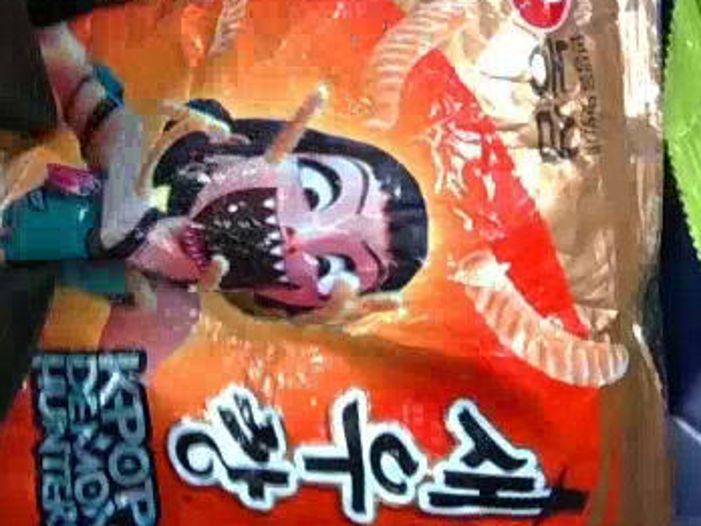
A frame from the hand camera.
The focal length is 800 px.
Q1. what is distance of the spot at (166,303) to the camera
(in inches) A rough figure will do.
A1. Approximately 7 inches

Q2. Say the depth of the orange bag at (480,420). (in inches) A rough figure will do.
A2. Approximately 8 inches

Q3. Please tell me the depth of the spot at (115,238) as seen from the camera. (in inches) A rough figure will do.
A3. Approximately 7 inches

Q4. Guess how far the spot at (399,129) is from the lens. (in inches) A rough figure will do.
A4. Approximately 7 inches

Q5. Can you tell how far the spot at (567,510) is from the camera, in inches? A rough figure will do.
A5. Approximately 8 inches

Q6. Can you tell how far the spot at (148,228) is from the camera, in inches? A rough figure will do.
A6. Approximately 7 inches

Q7. Tell me how far into the scene the spot at (643,238) sits, measured from the camera. (in inches) A rough figure will do.
A7. Approximately 7 inches

Q8. What depth would a depth sensor at the camera report for the spot at (607,258), in inches? A rough figure will do.
A8. Approximately 7 inches

